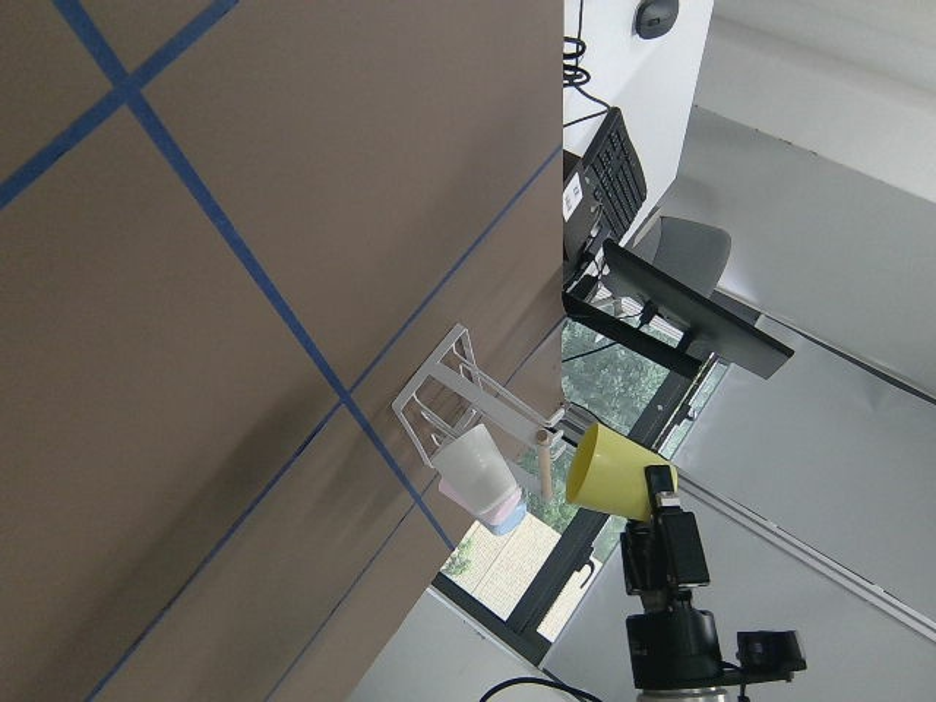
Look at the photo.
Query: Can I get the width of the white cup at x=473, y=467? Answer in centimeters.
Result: Something like 6.5 centimeters.
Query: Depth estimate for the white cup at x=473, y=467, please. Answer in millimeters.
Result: I'd estimate 751 millimeters.
